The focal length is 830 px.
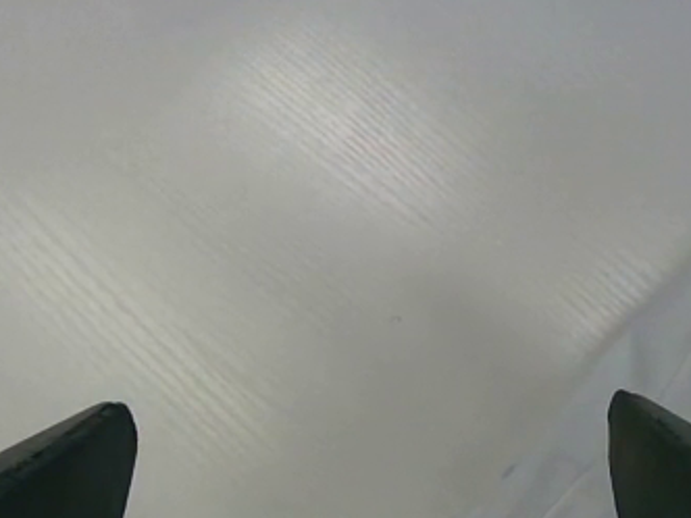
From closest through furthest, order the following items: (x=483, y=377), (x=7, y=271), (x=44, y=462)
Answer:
(x=44, y=462) < (x=483, y=377) < (x=7, y=271)

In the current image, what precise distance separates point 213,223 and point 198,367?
0.212 feet

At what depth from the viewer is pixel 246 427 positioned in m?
0.363

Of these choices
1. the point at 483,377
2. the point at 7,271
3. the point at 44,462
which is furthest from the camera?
the point at 7,271

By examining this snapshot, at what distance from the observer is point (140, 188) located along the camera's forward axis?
1.269ft

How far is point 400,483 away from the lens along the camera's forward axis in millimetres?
343

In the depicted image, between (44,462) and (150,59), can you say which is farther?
(150,59)

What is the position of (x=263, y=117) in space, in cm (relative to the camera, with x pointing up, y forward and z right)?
(6.3, 37.6, -3.6)

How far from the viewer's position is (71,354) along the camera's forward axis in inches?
15.21

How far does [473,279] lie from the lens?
1.133 feet

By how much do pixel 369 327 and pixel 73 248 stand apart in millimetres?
146

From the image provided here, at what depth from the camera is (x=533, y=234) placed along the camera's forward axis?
341mm

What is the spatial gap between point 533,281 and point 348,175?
93mm

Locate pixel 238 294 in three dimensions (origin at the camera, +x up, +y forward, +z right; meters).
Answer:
(-0.016, 0.370, -0.047)

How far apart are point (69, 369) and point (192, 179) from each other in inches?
4.12

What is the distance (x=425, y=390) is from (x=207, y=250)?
4.59 inches

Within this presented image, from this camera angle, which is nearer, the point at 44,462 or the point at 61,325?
the point at 44,462

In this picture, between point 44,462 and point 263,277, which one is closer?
point 44,462

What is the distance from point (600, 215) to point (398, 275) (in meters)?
0.088

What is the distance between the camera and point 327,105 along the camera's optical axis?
369mm

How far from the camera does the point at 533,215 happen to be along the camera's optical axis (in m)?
0.342

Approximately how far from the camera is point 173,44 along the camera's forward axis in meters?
0.390

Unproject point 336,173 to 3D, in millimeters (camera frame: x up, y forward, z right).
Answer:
(37, 365, -4)
